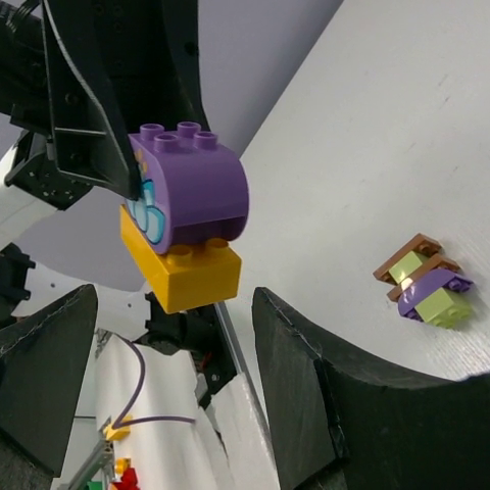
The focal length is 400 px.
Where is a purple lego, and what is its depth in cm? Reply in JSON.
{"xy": [194, 201], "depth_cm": 13.6}
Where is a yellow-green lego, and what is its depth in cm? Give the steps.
Location: (443, 308)
Endpoints: (426, 322), (462, 296)
Size in the image = sqrt((462 - 426)^2 + (322 - 296)^2) = 44 px
Physical size ≈ 3.9 cm
Depth = focal length * physical size / size in the image = 400 * 3.9 / 44 = 35.5 cm
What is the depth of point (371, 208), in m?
0.483
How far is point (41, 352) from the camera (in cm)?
9.5
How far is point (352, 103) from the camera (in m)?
0.551
